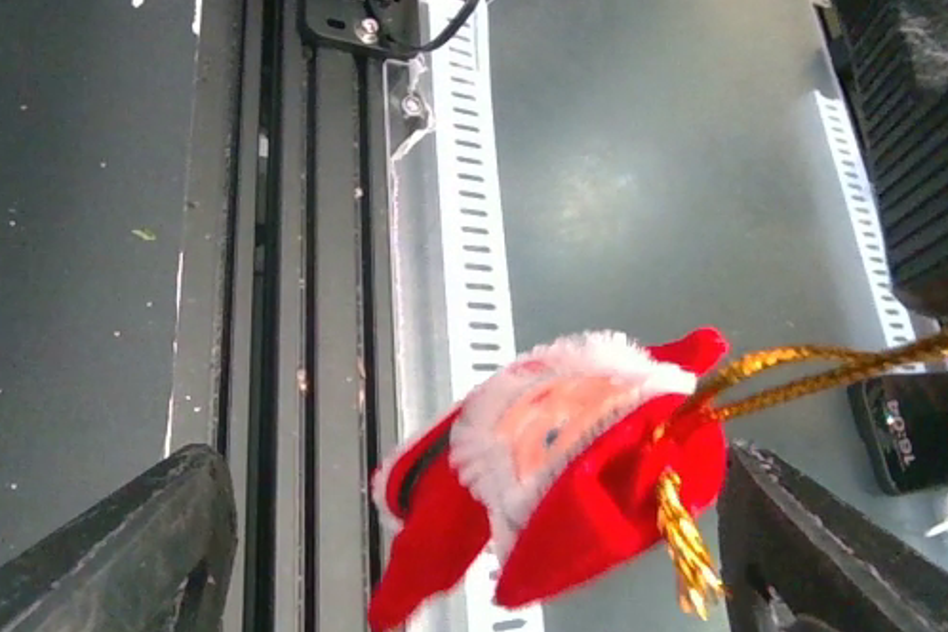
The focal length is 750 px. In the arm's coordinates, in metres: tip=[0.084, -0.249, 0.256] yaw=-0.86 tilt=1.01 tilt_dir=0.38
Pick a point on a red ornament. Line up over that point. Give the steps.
Red ornament: at (543, 467)
Where the gripper would land: (482, 487)
Error right in the image ≈ -0.001 m
Error up in the image ≈ -0.001 m
Image right, in the arm's axes = (cos(yaw), sin(yaw)) = (cos(-0.86), sin(-0.86)) = (0.652, -0.758)
Image up, in the arm's axes = (-sin(yaw), cos(yaw)) = (0.758, 0.652)
Move = error right · image right + error up · image up = -0.001 · (0.652, -0.758) + (-0.001) · (0.758, 0.652) = (-0.001, 0.000) m
Target = tip + move = (0.084, -0.249) + (-0.001, 0.000) = (0.083, -0.249) m
Distance to move = √((-0.001)² + 0.000²) = 0.001 m
Already lined up (within 0.02 m)? 0.001 < 0.02, so yes
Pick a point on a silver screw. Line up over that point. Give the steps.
Silver screw: at (366, 33)
Where the gripper would land: (482, 487)
Error right in the image ≈ 0.043 m (as if seen from straight overhead; perspective puts the point's pixel left of the landing spot)
Error up in the image ≈ 0.280 m
Image right, in the arm's axes = (cos(yaw), sin(yaw)) = (cos(-0.86), sin(-0.86)) = (0.652, -0.758)
Image up, in the arm's axes = (-sin(yaw), cos(yaw)) = (0.758, 0.652)
Move = error right · image right + error up · image up = 0.043 · (0.652, -0.758) + 0.280 · (0.758, 0.652) = (0.240, 0.150) m
Target = tip + move = (0.084, -0.249) + (0.240, 0.150) = (0.324, -0.099) m
Distance to move = √(0.240² + 0.150²) = 0.283 m
Already lined up (within 0.02 m)? 0.283 ≥ 0.02, so no
